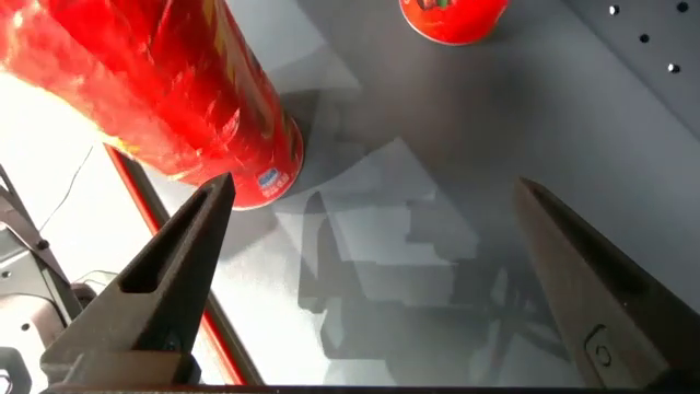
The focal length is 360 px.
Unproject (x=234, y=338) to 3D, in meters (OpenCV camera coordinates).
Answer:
(-0.064, 0.080, 0.200)

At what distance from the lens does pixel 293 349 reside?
0.652ft

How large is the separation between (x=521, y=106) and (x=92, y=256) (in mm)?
289

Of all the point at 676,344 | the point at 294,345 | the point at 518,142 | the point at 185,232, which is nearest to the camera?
the point at 676,344

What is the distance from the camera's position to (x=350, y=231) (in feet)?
0.711

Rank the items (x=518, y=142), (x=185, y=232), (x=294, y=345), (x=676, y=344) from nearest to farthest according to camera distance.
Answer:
(x=676, y=344) < (x=185, y=232) < (x=294, y=345) < (x=518, y=142)

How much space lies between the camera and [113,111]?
89mm

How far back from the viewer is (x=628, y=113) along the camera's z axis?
0.779 ft

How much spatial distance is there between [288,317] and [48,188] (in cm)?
17.4

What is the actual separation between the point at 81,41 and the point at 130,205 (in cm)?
17.7

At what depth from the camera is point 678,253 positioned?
215mm

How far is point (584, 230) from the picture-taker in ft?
0.299

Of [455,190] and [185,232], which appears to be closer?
[185,232]

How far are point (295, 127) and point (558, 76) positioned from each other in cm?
18.4

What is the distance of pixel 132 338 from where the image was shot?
65mm

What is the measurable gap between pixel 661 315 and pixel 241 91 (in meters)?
0.127

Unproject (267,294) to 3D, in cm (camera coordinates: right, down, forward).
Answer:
(-4.7, 5.7, 20.6)

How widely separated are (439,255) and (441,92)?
11.0 centimetres

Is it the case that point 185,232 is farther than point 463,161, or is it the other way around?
point 463,161

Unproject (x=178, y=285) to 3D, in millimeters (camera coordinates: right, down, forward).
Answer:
(-38, 20, 81)

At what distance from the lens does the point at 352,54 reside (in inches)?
9.82

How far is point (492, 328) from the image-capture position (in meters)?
0.203

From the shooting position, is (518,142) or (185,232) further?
(518,142)
